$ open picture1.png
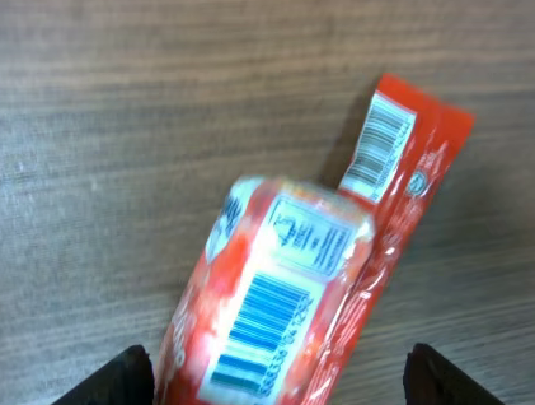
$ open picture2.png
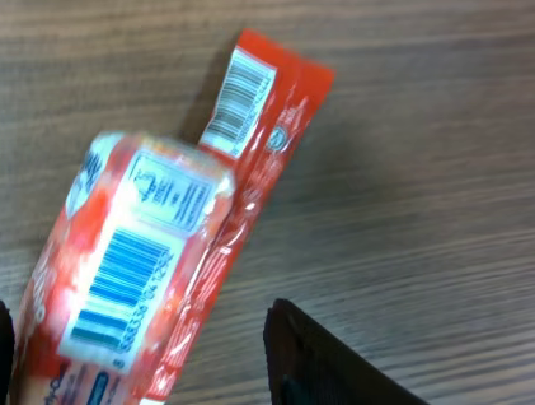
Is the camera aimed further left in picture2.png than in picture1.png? No.
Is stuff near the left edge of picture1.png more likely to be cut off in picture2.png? Yes.
